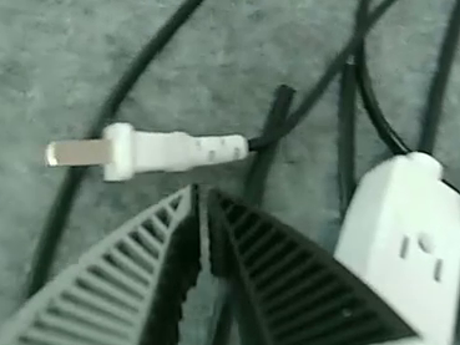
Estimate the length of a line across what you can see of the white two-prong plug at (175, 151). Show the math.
True size ≈ 5.6 cm
Endpoints: (45, 151), (248, 151)
Size in pixels = 248 - 45 = 203 px
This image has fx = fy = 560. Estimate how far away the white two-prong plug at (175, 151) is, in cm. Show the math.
Depth = focal length × true size / size in pixels = 560 × 5.6 / 203 = 15.4 cm
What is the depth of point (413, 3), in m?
0.223
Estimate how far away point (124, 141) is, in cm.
14.5
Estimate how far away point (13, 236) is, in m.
0.150
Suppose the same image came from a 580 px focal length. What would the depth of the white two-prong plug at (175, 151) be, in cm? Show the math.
Depth = focal length × true size / size in pixels = 580 × 5.6 / 203 = 16.0 cm
